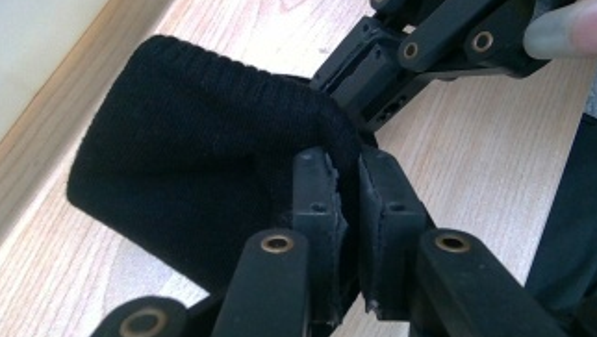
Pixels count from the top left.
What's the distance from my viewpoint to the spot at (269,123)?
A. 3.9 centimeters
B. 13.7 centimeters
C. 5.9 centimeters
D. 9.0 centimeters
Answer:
D
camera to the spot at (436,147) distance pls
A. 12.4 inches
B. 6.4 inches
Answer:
B
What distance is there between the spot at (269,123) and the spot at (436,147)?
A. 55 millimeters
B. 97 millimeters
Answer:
B
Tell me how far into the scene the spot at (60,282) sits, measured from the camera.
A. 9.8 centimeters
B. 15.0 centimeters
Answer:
B
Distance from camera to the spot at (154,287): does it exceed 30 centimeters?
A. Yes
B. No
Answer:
B
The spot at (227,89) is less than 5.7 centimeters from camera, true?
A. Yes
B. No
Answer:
B
